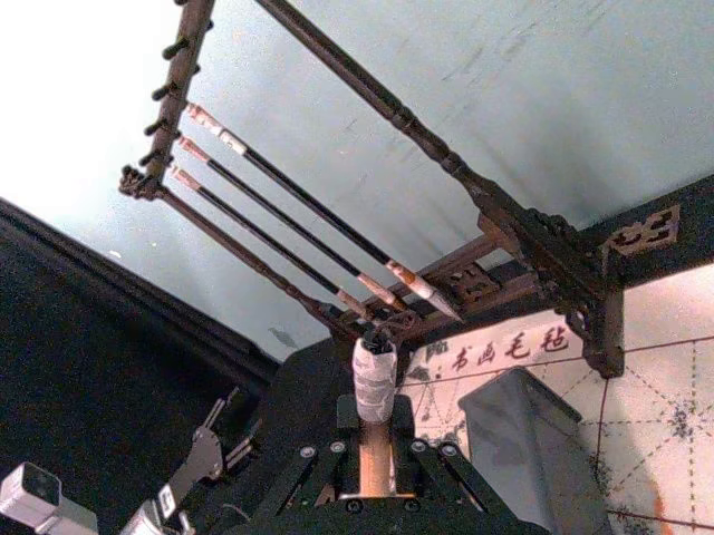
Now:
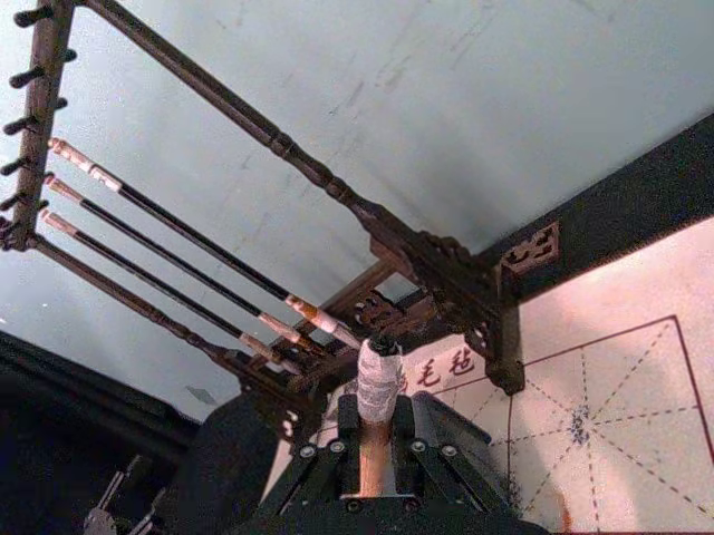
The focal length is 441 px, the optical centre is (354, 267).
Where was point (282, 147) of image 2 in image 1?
[403, 121]
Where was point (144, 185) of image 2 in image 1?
[256, 142]
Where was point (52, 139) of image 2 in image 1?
[190, 105]
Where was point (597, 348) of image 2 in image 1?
[710, 345]
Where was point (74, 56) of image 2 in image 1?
[212, 25]
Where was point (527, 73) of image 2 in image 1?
[670, 41]
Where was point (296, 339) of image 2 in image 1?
[390, 300]
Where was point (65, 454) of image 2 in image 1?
[166, 375]
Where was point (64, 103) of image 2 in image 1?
[198, 68]
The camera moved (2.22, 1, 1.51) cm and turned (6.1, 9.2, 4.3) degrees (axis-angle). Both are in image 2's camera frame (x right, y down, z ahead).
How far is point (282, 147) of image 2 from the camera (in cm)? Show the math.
In image 1: (403, 121)
Lens distortion: small
Without the rotation = (403, 121) rotated by (-6.1, -9.2, -4.3) degrees = (323, 171)
Disparity in x = 323 - 282 = 41 px
Pixels from centre = 323 - 354 = -31 px
Depth = (focal length * move right - pixels from centre * move ahead) / disparity = (441 * 2.22 - (-31) * 1.51) / 41 = (979.02 - (-46.81)) / 41 = 1025.83 / 41 = 25.0 cm
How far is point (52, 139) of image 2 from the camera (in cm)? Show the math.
In image 1: (190, 105)
Lens distortion: small
Without the rotation = (190, 105) rotated by (-6.1, -9.2, -4.3) degrees = (100, 162)
Disparity in x = 100 - 52 = 48 px
Pixels from centre = 100 - 354 = -254 px
Depth = (focal length * move right - pixels from centre * move ahead) / disparity = (441 * 2.22 - (-254) * 1.51) / 48 = (979.02 - (-383.54)) / 48 = 1362.56 / 48 = 28.4 cm
